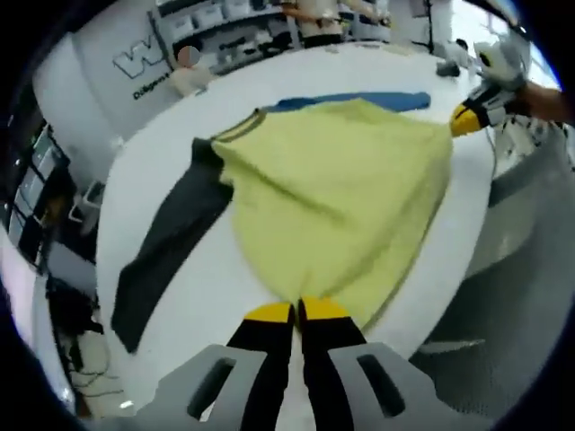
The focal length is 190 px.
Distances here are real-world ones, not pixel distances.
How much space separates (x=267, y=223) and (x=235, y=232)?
0.043m

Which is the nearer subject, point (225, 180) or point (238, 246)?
point (238, 246)

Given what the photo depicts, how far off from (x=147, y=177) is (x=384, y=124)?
0.527 m

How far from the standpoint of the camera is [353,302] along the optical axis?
136mm

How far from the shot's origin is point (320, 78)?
482 mm

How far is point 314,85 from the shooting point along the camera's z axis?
446mm

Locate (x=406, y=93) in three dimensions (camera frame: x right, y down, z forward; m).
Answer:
(0.304, -0.324, 0.361)

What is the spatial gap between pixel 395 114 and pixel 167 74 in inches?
107.80

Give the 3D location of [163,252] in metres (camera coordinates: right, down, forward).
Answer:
(-0.183, 0.053, 0.222)

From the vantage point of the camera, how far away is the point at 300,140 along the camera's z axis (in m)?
0.288

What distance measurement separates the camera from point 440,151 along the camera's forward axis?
20.8 centimetres

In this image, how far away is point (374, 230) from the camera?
0.534ft

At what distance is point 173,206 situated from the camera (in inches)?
10.88

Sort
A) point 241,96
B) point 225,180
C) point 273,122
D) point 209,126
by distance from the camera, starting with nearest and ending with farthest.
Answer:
point 225,180
point 273,122
point 209,126
point 241,96

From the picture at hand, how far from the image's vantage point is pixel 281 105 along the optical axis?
1.249ft

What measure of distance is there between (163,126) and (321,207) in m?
0.746

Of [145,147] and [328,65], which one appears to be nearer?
[145,147]
